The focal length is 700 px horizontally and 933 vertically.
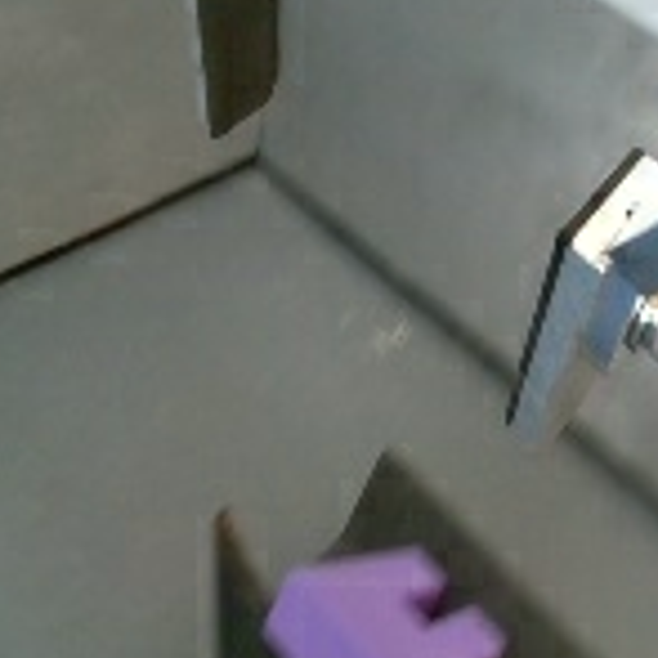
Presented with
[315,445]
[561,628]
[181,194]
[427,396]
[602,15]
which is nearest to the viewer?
[561,628]

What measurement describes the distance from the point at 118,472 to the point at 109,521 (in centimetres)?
2.4

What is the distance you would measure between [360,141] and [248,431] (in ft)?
0.664

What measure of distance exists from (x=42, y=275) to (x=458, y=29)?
0.306 m

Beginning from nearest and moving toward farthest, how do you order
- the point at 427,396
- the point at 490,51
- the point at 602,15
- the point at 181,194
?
the point at 427,396 → the point at 602,15 → the point at 490,51 → the point at 181,194

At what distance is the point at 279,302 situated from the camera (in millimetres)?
459

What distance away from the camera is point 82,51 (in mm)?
477

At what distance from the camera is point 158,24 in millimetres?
513

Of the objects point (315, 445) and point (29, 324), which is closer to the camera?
point (315, 445)

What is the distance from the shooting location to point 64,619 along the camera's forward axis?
305 mm

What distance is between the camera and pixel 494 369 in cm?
43.9

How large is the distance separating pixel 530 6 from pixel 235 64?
1.200ft

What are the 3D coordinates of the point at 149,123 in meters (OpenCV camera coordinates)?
(-0.127, -0.109, 0.502)

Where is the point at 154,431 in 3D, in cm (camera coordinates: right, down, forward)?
(-9.5, 4.2, 37.9)

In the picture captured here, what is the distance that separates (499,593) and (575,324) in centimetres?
20.9

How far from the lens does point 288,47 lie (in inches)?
22.12

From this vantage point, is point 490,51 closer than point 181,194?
Yes

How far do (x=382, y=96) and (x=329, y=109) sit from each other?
0.143 feet

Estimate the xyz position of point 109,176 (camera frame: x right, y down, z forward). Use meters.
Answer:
(-0.150, -0.078, 0.482)

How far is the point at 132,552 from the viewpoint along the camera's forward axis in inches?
12.99

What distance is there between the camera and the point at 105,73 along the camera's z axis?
486 mm

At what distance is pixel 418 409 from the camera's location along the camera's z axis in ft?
1.346
